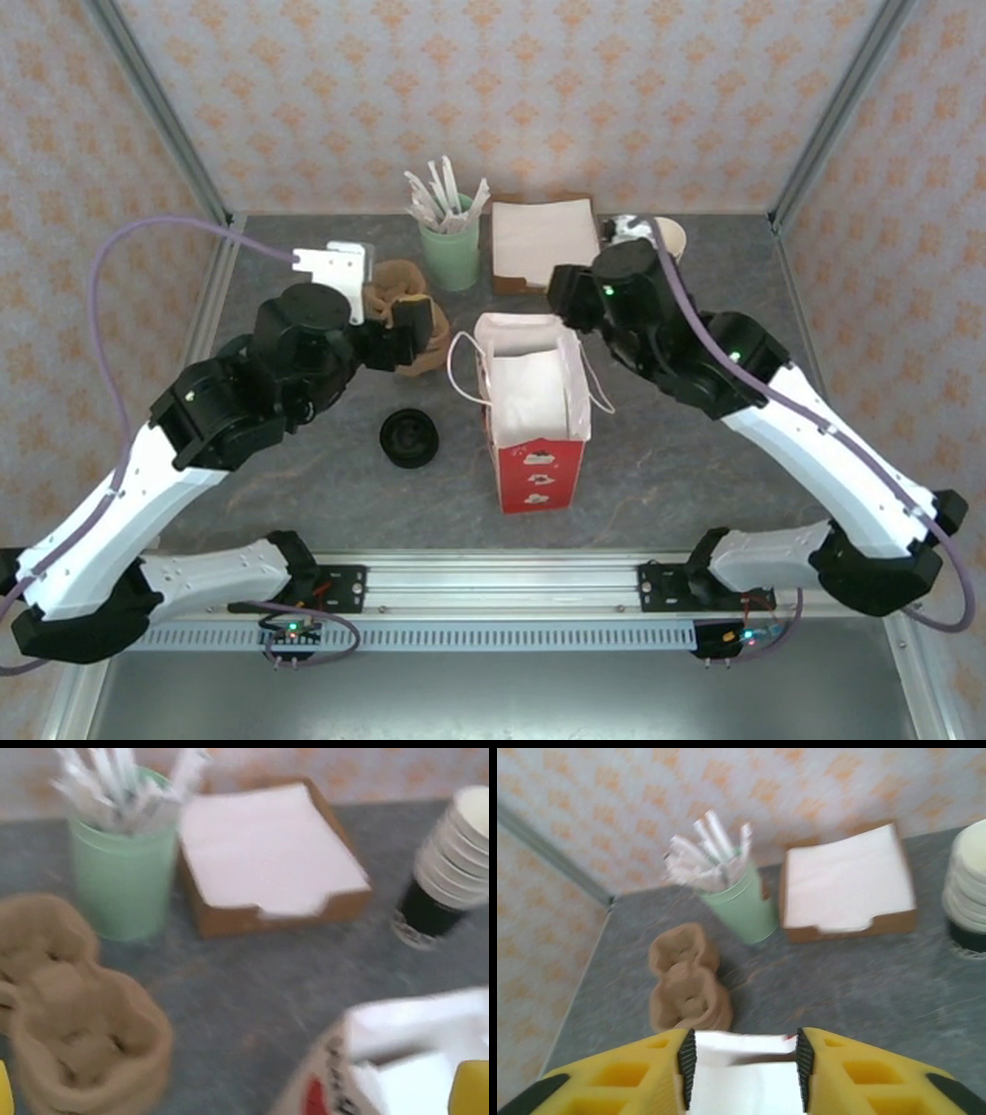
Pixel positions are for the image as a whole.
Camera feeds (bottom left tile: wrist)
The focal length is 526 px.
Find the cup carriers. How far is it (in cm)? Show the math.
Location: (63, 1010)
Edge pixels: (10, 1041), (128, 977)
Apparent size = √((128 - 10)² + (1041 - 977)²) = 134 px
Actual size ≈ 10.1 cm
Distance = focal length × actual size / apparent size = 526 × 10.1 / 134 = 39.6 cm
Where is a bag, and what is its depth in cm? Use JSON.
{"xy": [376, 1103], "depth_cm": 23.3}
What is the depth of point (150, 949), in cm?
57.5
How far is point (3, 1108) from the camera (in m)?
0.092
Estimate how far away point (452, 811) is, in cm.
52.6
